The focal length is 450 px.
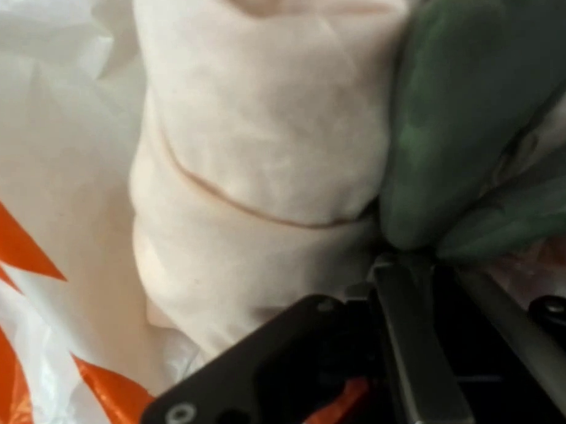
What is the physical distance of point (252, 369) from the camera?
0.291 feet

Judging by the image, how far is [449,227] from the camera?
0.120 meters

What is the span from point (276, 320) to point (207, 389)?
0.083ft

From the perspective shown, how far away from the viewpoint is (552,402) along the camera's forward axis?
72 millimetres

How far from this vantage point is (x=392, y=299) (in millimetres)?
104

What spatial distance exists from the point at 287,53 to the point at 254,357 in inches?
2.58

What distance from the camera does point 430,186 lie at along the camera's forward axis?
0.108 meters

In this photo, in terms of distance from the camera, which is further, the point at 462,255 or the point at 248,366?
the point at 462,255

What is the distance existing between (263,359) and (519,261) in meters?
0.105

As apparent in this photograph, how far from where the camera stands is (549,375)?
0.076m

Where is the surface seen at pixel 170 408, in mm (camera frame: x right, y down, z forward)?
(-19, 34, 81)

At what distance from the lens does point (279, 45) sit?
0.100 meters

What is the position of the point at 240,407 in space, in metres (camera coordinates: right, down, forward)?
(-0.007, 0.034, 0.079)

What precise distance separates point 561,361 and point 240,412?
0.193 ft

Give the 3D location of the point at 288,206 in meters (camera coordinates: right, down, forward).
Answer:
(0.002, -0.002, 0.117)

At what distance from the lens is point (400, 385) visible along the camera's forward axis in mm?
77

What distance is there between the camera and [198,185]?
0.121 metres
